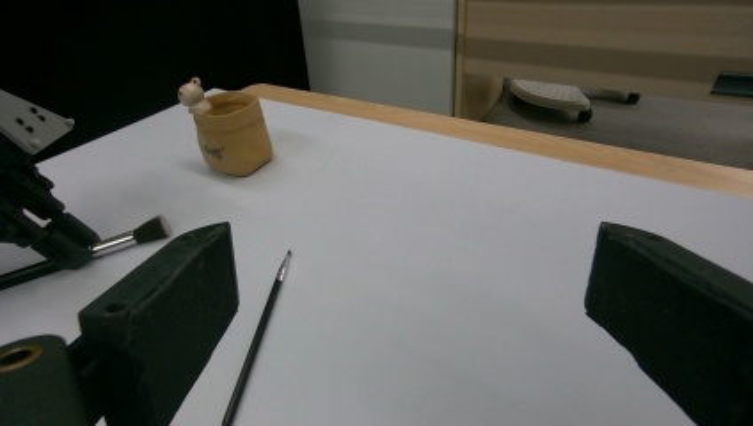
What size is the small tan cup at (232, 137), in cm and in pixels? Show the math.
Actual size ≈ 10.2 cm
Opposite edges: (222, 92), (242, 175)
Size in pixels = sqrt((242 - 222)^2 + (175 - 92)^2) = 85 px
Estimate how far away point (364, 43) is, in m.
1.639
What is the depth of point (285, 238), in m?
0.353
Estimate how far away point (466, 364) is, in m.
0.241
